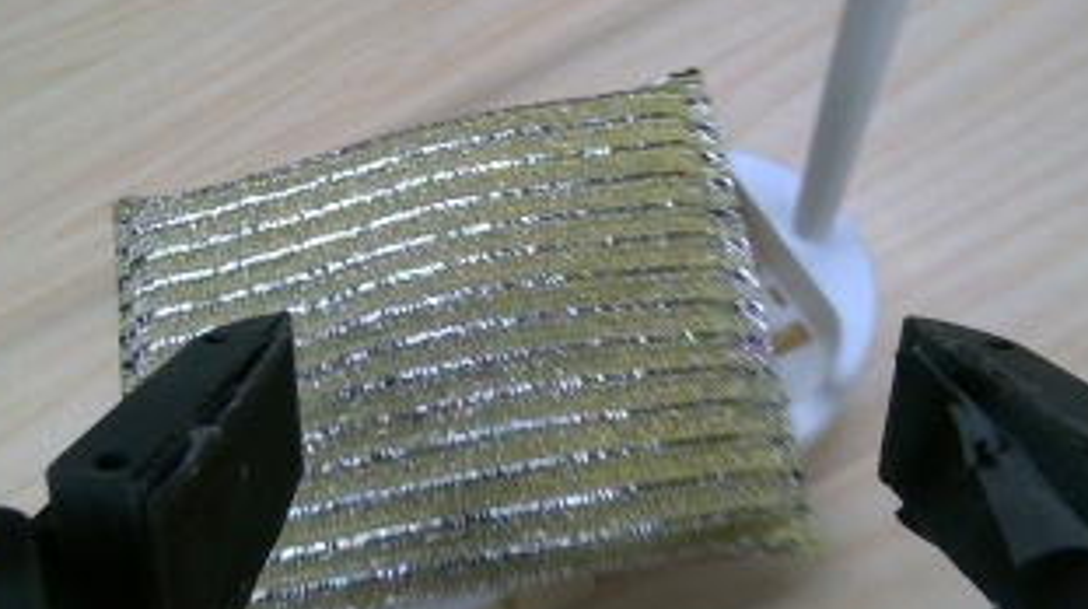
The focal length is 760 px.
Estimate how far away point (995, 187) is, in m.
0.17
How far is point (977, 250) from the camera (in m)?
0.17
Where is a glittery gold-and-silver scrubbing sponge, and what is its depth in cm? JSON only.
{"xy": [502, 257], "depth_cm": 13.5}
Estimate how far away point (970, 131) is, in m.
0.18
